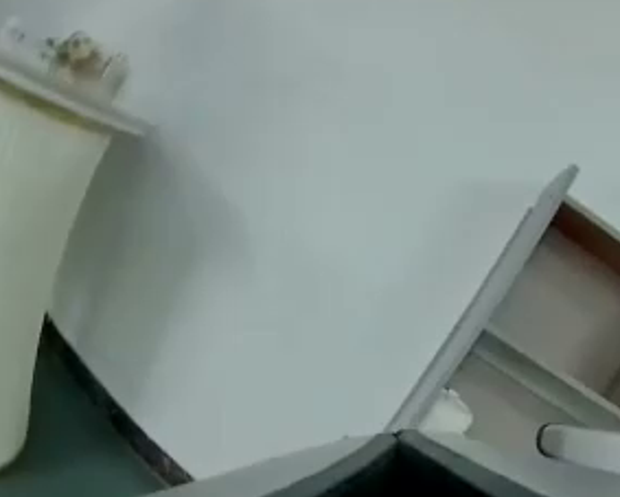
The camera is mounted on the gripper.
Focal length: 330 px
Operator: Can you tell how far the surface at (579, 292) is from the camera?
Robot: Approx. 44.0 centimeters
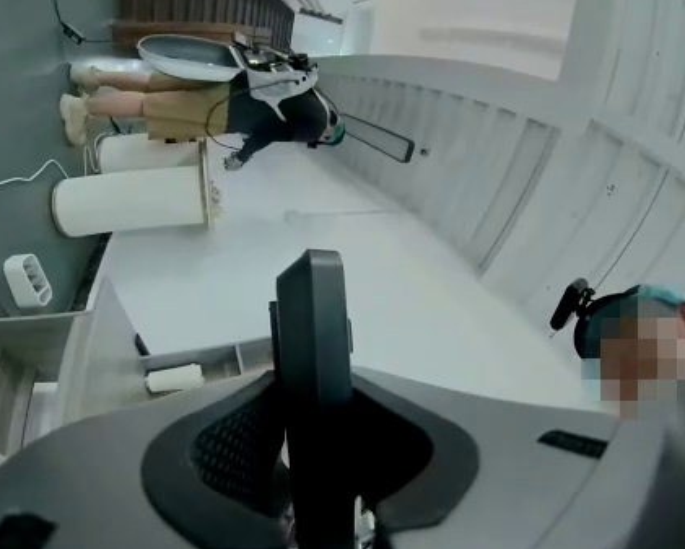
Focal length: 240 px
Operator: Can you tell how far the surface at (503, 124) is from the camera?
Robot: Approx. 49.5 centimeters
